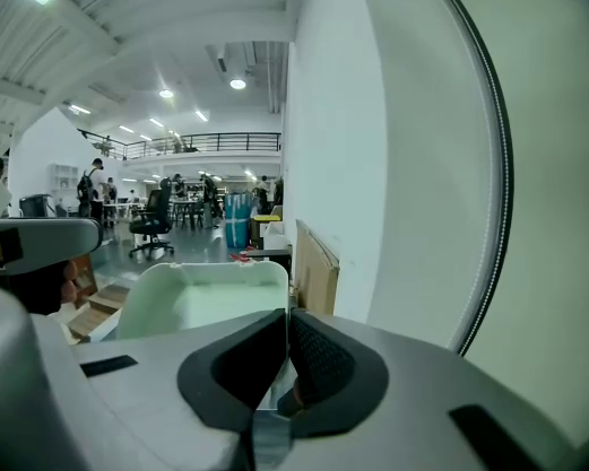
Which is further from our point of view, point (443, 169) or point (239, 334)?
point (443, 169)

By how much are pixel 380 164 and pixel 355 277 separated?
134 millimetres

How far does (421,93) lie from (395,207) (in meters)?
0.123

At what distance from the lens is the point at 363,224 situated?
188 millimetres

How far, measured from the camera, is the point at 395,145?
0.400 feet

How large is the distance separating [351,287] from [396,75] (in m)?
0.247

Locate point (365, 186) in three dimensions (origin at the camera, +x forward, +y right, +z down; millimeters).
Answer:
(178, 80, -54)

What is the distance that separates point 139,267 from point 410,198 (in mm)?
2821

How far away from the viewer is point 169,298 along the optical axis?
144 millimetres

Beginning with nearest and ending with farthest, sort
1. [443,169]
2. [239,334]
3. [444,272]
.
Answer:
[239,334] → [443,169] → [444,272]

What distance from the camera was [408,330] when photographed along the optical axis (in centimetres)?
17.1

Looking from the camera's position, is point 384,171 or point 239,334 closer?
point 239,334

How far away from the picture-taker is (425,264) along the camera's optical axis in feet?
0.489

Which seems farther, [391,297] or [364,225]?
[364,225]

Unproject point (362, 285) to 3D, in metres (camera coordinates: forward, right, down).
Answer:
(0.187, 0.078, 0.058)

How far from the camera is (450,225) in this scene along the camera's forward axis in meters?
0.144

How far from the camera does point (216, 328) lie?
0.081 metres

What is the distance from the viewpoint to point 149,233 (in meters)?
2.029

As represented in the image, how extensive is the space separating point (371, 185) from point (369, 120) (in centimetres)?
7.4

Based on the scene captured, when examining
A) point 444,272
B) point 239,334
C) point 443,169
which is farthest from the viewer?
point 444,272

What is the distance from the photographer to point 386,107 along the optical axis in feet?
0.393

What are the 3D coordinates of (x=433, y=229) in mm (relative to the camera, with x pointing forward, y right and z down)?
(142, 137, -3)

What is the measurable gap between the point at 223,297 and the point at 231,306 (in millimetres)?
12
